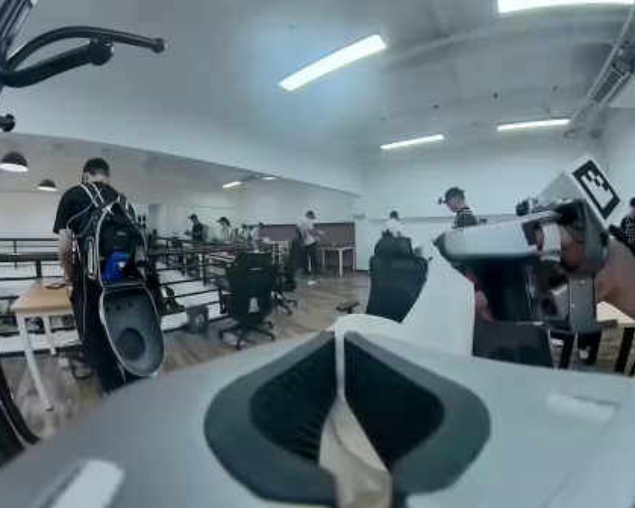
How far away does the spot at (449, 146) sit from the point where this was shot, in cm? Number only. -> 398.6
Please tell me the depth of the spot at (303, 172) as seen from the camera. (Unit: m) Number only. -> 3.976
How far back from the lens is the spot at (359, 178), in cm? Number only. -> 529.8
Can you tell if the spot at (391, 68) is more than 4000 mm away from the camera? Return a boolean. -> false
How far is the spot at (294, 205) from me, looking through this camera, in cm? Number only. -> 576.5
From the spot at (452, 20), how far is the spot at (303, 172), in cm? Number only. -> 321.6
